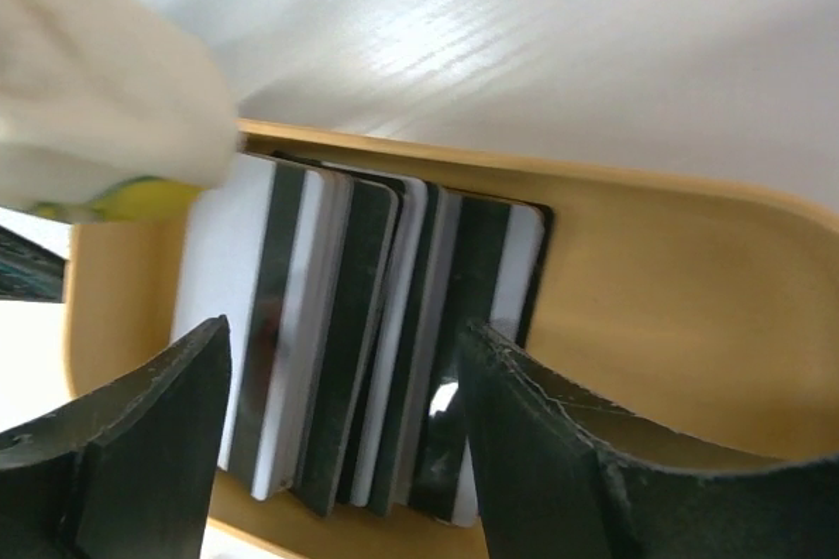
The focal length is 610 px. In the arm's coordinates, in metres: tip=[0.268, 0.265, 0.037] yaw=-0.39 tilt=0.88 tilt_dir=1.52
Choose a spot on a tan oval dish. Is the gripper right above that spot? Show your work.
Tan oval dish: pixel (740, 301)
Spot straight below the gripper: (345, 326)
Gap right in the picture ≈ 0.089 m
Gap up in the picture ≈ 0.007 m
Picture right, in the arm's axes = (cos(yaw), sin(yaw)) = (cos(-0.39), sin(-0.39)) = (0.925, -0.380)
Picture up, in the arm's axes = (-sin(yaw), cos(yaw)) = (0.380, 0.925)
Move = gap right × picture right + gap up × picture up = 0.089 × (0.925, -0.380) + 0.007 × (0.380, 0.925) = (0.085, -0.027) m
Target = tip + move = (0.268, 0.265) + (0.085, -0.027) = (0.353, 0.238) m
Distance to move = √(0.085² + (-0.027)²) = 0.089 m
Lined up (within 0.02 m)? 0.089 ≥ 0.02, so no
